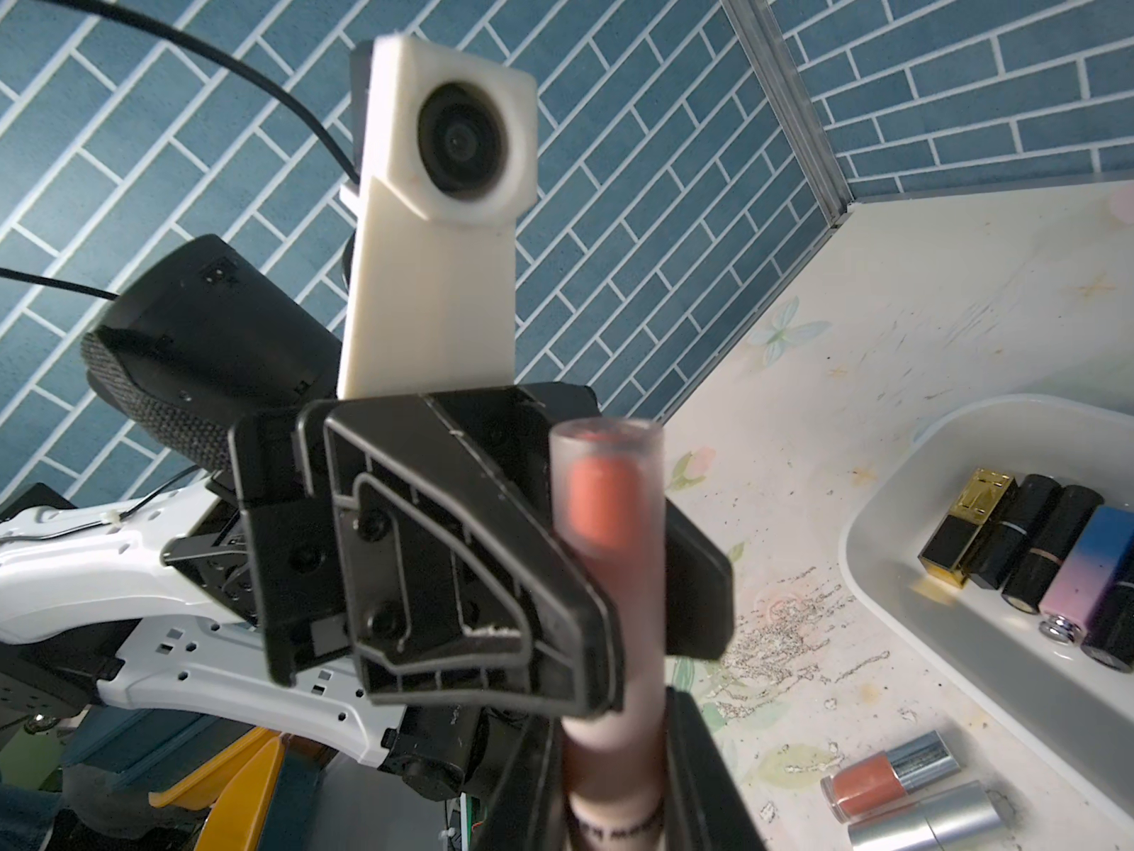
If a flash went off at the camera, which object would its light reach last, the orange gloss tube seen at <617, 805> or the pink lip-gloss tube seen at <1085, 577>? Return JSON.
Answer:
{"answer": "the pink lip-gloss tube"}
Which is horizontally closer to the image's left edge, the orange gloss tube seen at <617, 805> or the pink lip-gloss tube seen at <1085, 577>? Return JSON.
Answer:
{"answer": "the orange gloss tube"}
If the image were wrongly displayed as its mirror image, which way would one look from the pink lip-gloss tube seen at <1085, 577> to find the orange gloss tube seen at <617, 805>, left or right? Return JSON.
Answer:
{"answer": "right"}
